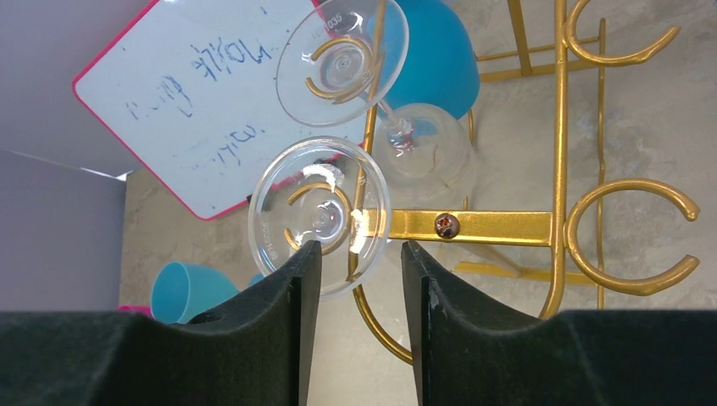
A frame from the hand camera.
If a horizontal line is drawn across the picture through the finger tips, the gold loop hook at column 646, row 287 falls below it.
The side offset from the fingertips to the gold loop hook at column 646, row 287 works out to 0.083m to the right.
